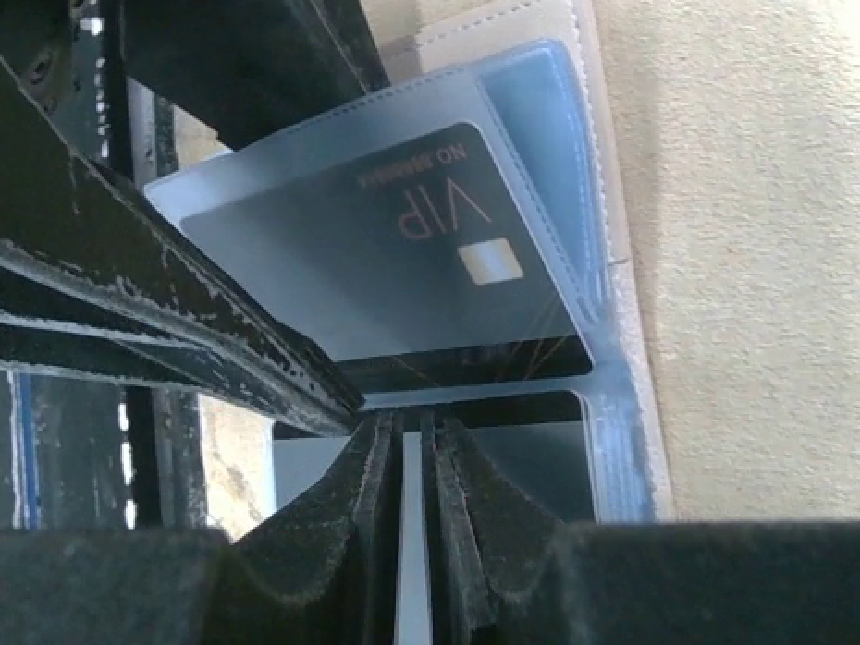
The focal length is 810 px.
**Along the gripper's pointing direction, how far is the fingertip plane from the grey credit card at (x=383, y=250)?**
Around 1 inch

